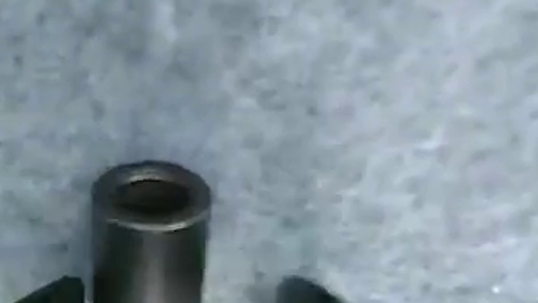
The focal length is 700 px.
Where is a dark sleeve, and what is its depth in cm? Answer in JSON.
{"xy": [148, 271], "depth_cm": 10.5}
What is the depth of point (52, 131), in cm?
11.2
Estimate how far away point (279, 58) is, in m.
0.103
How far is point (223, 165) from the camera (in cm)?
11.4
